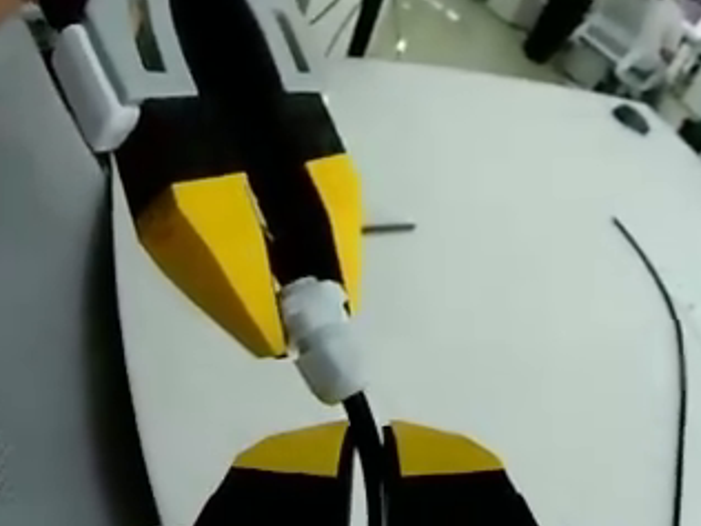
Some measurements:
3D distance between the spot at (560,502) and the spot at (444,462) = 282mm
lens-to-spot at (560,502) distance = 291mm
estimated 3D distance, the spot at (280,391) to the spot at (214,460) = 65mm
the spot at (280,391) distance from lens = 298mm
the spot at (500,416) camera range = 330mm
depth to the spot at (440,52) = 2743mm
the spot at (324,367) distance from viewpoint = 112mm
